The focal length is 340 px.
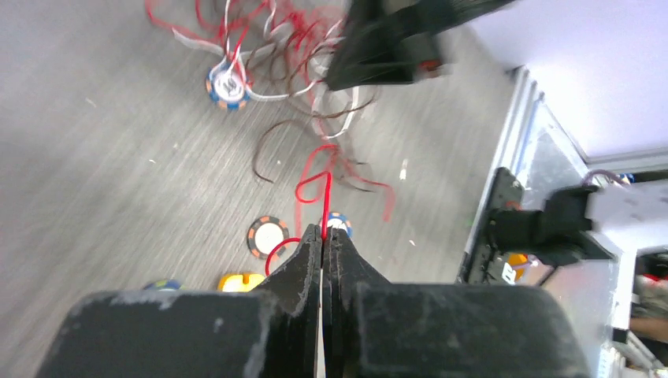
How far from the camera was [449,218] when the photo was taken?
0.458m

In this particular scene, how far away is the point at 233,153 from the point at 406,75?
16.2 cm

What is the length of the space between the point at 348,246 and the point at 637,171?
2.631 ft

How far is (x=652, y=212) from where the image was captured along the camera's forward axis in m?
0.329

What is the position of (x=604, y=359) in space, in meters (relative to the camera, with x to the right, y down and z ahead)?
(0.546, 0.342, 0.680)

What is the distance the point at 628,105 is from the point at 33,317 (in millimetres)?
829

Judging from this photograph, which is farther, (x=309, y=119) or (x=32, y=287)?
(x=309, y=119)

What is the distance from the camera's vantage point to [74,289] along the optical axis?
23.4 cm

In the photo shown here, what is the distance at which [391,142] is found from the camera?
16.21 inches

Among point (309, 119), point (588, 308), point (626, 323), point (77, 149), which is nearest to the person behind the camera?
point (77, 149)

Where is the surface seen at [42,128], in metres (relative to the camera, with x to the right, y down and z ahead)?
(-0.201, -0.042, 0.232)

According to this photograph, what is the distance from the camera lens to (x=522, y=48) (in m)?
0.577

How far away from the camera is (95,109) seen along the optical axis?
0.250 m

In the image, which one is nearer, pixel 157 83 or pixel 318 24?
pixel 157 83

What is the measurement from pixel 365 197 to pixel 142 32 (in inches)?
10.15

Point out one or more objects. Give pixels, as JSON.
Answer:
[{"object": "single red cable", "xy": [327, 197]}]

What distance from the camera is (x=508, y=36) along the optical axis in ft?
1.869

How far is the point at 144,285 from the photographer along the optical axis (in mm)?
257
